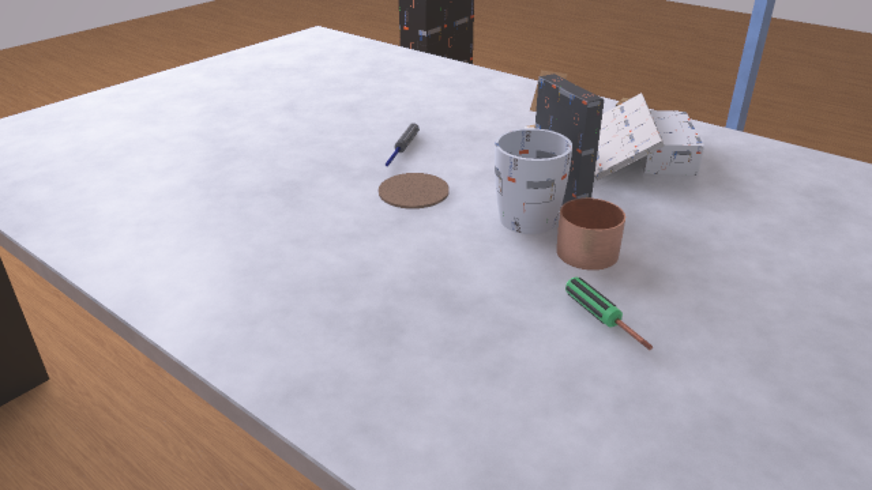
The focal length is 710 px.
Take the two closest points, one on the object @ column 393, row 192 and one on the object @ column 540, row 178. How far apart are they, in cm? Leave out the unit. 7.5
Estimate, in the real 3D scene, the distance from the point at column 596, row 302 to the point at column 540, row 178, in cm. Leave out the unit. 16.1
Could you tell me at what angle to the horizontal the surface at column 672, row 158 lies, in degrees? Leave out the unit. 90
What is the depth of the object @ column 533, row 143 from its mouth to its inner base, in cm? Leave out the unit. 9.2
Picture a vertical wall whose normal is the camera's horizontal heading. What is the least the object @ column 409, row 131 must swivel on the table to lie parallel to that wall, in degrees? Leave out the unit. 75
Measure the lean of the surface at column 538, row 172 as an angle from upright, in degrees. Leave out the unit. 1
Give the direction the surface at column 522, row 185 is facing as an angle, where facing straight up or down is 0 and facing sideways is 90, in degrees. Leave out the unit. 86
